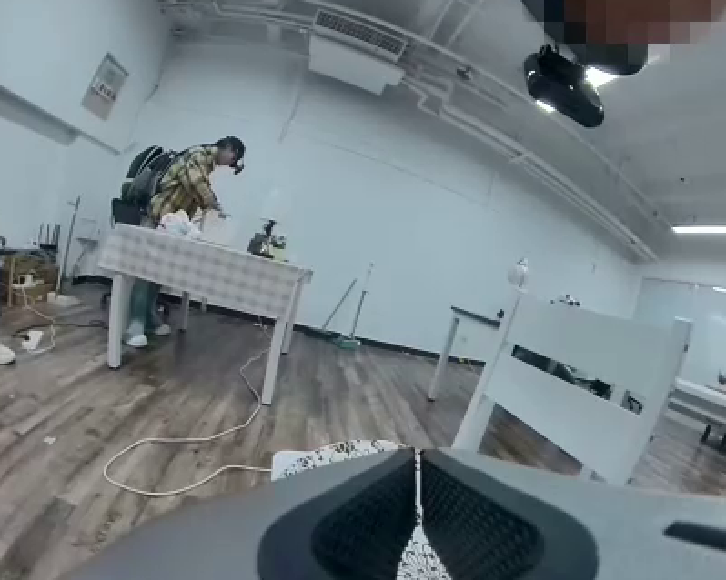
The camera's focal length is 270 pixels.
Compute the depth of the spot at (182, 228) in camera coordinates.
1: 1.49m
2: 3.02m
-> 1
How far does the spot at (286, 362) lie from the point of view of this shot?
1: 0.37m
2: 2.14m
3: 1.19m
4: 0.66m
-> 2
what is distance of the spot at (555, 260) to the camera
1: 5.13m
2: 7.32m
3: 10.44m
4: 3.59m
-> 4
What's the distance from my viewpoint to the spot at (417, 82)?
1: 1.76m
2: 2.54m
3: 3.65m
-> 2
how far the spot at (483, 210) from the spot at (286, 362)
1: 1.69m
2: 3.00m
-> 2
